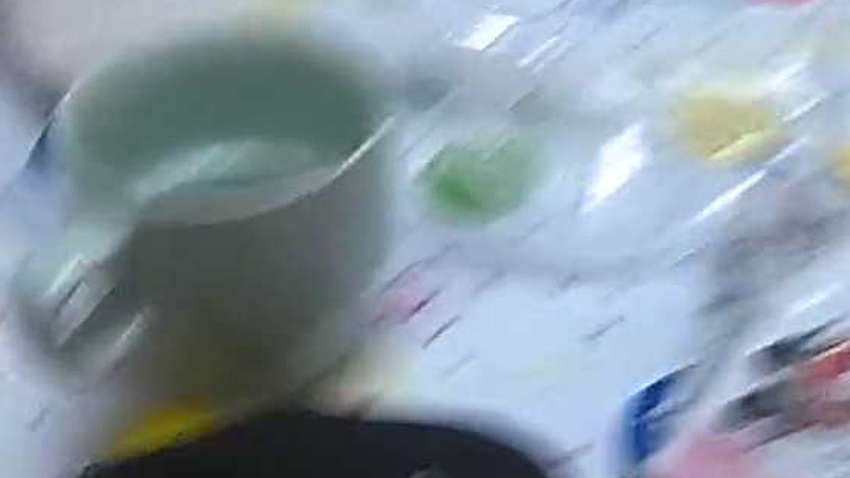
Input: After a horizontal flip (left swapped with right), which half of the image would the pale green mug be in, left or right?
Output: Right
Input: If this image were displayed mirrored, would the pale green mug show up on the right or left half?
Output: Right
